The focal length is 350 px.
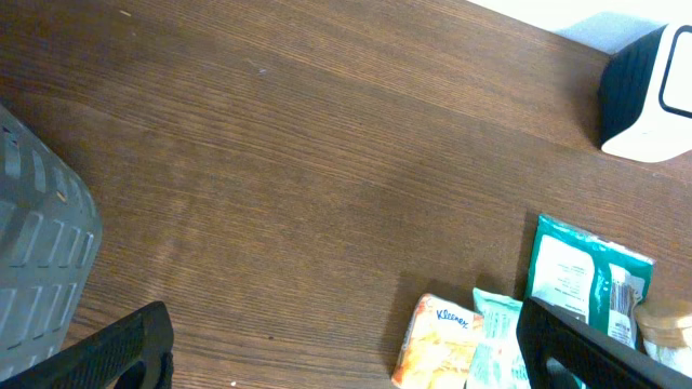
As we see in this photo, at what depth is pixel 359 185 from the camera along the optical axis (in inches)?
12.75

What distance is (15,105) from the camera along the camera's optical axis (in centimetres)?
27.3

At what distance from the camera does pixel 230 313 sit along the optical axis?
27.4 cm

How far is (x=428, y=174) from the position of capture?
0.34 meters

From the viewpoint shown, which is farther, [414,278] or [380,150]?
[380,150]

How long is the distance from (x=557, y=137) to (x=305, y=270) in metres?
0.32

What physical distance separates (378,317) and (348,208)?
0.321ft

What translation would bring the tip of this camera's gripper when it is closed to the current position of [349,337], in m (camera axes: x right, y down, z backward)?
(0.003, 0.085, -0.196)

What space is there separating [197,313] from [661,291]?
46.8cm

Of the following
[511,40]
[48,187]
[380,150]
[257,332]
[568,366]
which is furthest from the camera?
[511,40]

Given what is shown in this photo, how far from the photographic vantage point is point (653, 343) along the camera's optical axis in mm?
345

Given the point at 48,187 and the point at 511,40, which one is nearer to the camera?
the point at 48,187

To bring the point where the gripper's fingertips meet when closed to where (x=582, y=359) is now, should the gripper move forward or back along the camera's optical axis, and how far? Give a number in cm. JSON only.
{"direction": "back", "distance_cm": 2.5}

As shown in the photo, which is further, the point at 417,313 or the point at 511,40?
the point at 511,40

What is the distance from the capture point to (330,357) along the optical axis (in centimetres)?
28.4

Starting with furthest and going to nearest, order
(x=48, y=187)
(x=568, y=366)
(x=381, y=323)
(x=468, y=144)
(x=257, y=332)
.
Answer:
(x=468, y=144), (x=381, y=323), (x=257, y=332), (x=48, y=187), (x=568, y=366)

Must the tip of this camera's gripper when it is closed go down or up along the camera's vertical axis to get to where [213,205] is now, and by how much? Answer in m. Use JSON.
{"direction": "up", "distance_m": 0.025}

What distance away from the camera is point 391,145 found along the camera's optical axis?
34.1cm

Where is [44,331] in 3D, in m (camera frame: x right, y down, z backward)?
(-0.179, 0.081, -0.206)

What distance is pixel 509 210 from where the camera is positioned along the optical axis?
0.35 m

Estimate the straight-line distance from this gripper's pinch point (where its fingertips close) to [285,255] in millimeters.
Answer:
206

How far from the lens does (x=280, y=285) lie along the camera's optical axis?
28.8 centimetres

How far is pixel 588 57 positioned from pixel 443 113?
230mm

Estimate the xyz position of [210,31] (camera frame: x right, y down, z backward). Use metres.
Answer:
(-0.127, -0.153, -0.325)

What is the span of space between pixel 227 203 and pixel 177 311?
91mm

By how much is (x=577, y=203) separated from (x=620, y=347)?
0.36m

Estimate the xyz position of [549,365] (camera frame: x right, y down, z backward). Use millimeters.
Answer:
(48, 40, -82)
